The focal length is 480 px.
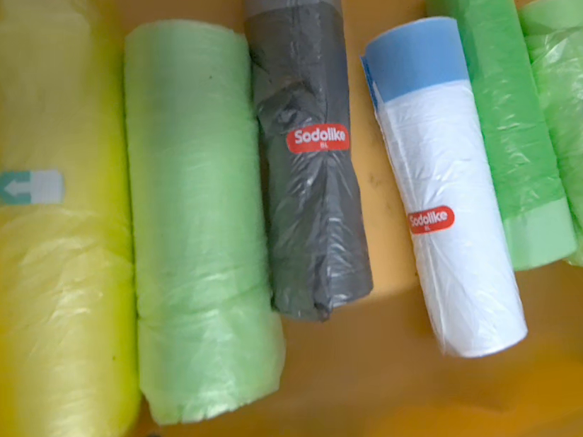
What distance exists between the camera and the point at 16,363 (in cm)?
17.3

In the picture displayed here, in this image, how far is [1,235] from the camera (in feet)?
0.563

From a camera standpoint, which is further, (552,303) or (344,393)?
(552,303)

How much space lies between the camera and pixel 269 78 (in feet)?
0.627

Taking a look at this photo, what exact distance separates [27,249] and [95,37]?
0.233 ft

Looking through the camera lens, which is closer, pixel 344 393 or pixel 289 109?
pixel 289 109

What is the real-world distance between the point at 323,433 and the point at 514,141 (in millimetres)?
151

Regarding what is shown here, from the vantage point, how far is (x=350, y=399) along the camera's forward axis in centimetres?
22.4

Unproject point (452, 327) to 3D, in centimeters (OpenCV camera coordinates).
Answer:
(7.4, 4.7, 21.0)

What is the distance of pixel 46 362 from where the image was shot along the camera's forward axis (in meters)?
0.173

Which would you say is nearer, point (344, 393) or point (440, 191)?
point (440, 191)

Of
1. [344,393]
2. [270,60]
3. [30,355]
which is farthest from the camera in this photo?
[344,393]

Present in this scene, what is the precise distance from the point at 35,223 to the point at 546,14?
0.761ft

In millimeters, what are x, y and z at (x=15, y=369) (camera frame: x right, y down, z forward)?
(-81, 43, 173)

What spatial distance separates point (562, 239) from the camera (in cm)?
20.8

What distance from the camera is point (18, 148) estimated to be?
0.561 ft

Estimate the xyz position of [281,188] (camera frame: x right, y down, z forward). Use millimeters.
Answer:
(-2, -12, 194)

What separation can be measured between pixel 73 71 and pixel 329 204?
0.316 feet

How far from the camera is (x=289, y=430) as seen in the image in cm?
21.8

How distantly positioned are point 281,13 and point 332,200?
72 mm

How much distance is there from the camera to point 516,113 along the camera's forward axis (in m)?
0.208

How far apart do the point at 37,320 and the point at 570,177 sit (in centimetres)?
22.5

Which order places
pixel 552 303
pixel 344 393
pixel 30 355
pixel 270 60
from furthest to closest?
pixel 552 303 → pixel 344 393 → pixel 270 60 → pixel 30 355
